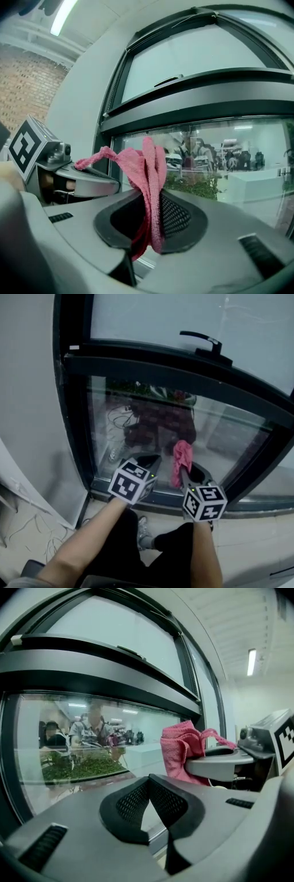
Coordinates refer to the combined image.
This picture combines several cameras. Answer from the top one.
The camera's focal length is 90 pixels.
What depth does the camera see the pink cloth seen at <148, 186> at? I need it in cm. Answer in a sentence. From the lens, the pink cloth seen at <148, 186> is about 9.7cm away.
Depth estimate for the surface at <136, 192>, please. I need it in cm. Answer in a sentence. The depth of the surface at <136, 192> is 9.1cm.
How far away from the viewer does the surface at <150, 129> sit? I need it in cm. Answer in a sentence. From where the picture was taken, the surface at <150, 129> is about 38.1cm away.
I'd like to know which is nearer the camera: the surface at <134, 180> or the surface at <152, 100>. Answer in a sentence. Of the surface at <134, 180> and the surface at <152, 100>, the camera is closer to the surface at <134, 180>.
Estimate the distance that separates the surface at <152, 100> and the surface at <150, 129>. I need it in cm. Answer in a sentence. As the crow flies, the surface at <152, 100> to the surface at <150, 129> is 12.3cm.
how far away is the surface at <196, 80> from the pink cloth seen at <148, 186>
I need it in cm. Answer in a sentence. A straight line from the pink cloth seen at <148, 186> to the surface at <196, 80> would be 32.3cm long.
